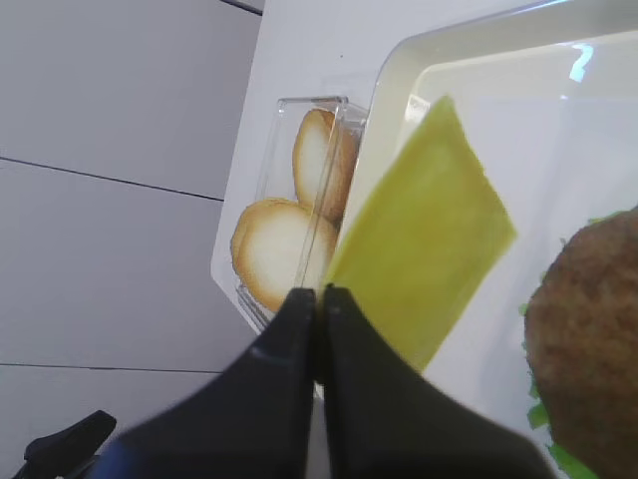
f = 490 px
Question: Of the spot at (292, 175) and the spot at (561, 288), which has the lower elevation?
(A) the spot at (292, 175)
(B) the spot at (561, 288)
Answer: A

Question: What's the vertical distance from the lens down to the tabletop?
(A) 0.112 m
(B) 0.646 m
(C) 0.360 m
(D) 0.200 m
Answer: D

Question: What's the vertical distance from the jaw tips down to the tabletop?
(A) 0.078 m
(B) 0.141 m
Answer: B

